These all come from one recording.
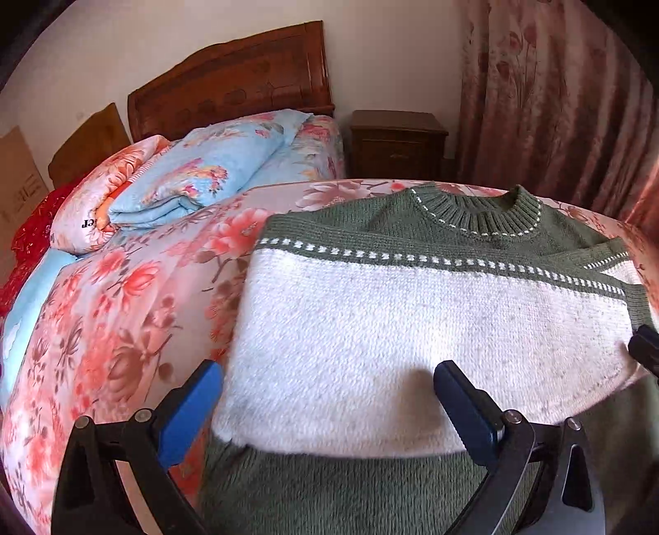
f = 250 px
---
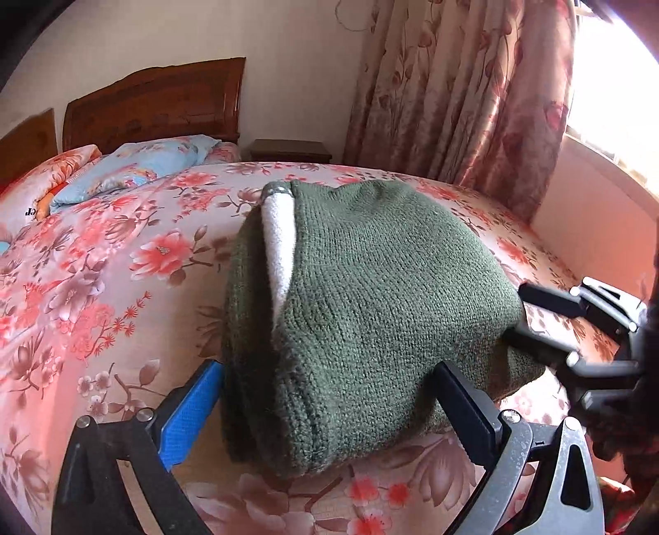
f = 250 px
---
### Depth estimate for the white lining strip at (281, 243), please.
14.9 cm.

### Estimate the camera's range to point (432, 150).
75.1 cm.

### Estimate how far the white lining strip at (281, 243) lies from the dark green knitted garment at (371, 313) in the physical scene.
7.1 cm.

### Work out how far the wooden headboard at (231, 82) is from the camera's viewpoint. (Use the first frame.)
102.3 cm.

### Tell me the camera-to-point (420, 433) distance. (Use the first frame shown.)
9.7 cm.

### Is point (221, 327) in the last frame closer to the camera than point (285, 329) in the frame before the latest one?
No.

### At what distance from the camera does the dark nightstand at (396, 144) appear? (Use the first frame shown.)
104.3 cm.

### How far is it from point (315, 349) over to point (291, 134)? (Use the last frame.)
179.1 cm.

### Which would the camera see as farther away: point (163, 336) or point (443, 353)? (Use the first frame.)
Point (163, 336).

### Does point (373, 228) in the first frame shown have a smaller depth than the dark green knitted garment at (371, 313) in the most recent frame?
No.

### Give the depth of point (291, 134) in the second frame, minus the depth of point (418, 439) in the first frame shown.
141.0 cm.

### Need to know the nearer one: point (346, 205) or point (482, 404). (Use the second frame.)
Point (482, 404).

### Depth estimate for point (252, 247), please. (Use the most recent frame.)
16.3 cm.

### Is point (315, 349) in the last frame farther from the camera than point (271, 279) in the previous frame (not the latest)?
No.

